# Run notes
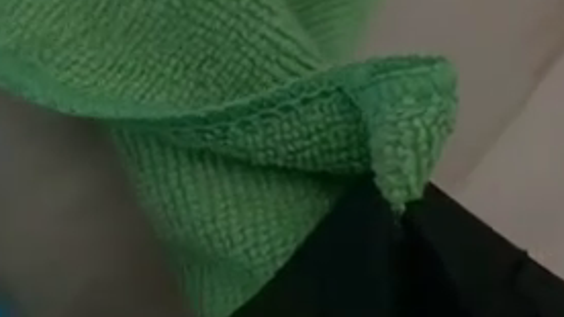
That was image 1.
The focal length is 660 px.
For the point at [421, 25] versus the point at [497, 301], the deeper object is the point at [421, 25].
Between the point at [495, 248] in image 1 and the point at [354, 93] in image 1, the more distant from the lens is the point at [354, 93] in image 1.
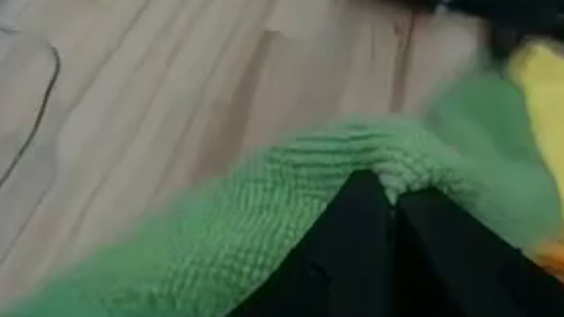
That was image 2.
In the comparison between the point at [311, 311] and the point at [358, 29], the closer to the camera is the point at [311, 311].
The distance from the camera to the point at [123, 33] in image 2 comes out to 60 centimeters.
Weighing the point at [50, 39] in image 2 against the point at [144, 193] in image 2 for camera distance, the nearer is the point at [144, 193] in image 2.
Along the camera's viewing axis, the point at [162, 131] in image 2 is 54 centimeters out.
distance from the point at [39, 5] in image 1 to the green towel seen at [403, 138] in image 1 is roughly 6 centimeters
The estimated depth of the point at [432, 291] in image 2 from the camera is 8 centimeters.
